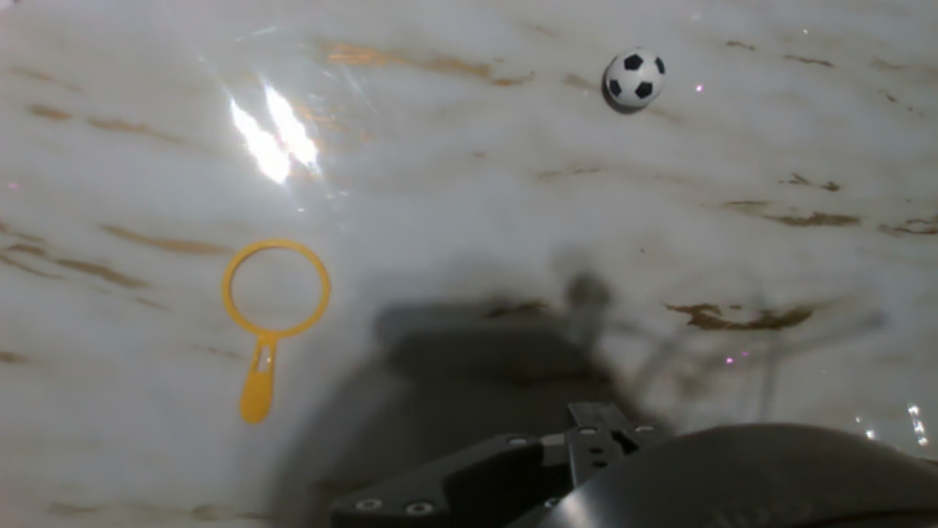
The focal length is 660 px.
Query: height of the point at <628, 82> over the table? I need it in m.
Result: Its height is 0.027 m.
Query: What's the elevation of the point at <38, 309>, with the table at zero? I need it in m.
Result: Its height is 0.000 m.
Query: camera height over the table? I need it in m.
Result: It's 0.409 m up.
